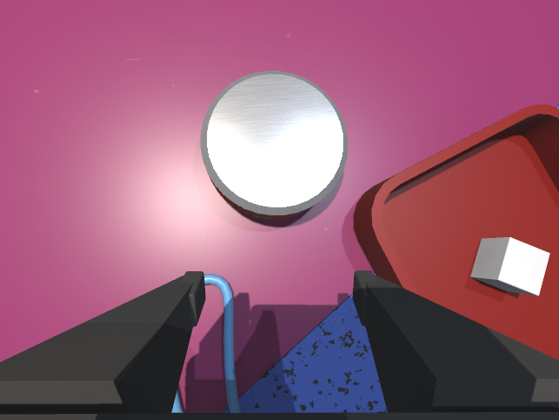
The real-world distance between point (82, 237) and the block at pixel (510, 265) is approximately 0.256 metres.
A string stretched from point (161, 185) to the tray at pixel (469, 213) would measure 0.203 metres.
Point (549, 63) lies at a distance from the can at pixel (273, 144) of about 0.224 metres.
